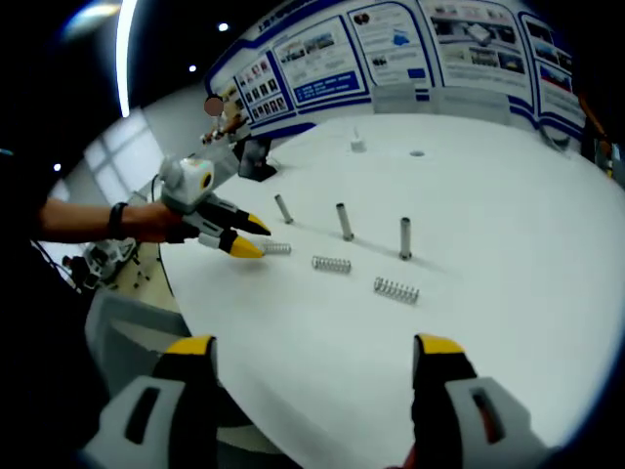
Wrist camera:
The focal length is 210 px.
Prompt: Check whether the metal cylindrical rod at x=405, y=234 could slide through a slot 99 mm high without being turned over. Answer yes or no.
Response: Yes

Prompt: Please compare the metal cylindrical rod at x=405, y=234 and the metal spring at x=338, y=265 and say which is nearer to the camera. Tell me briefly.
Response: The metal cylindrical rod sits closer.

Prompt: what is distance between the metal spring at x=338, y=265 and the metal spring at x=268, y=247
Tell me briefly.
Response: I'd say 130 mm.

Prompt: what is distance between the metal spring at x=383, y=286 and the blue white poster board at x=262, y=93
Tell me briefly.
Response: About 3525 mm apart.

